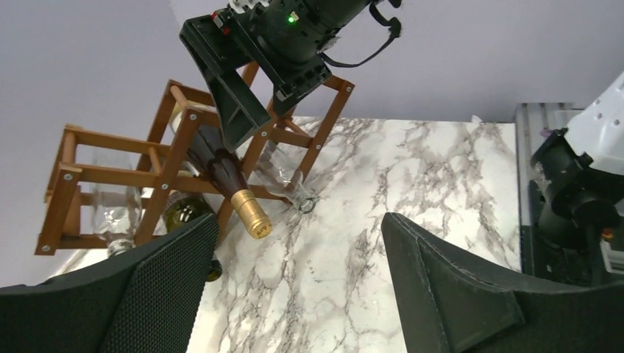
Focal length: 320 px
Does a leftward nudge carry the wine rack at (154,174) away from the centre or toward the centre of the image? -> away from the centre
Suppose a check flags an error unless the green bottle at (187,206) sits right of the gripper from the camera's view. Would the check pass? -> no
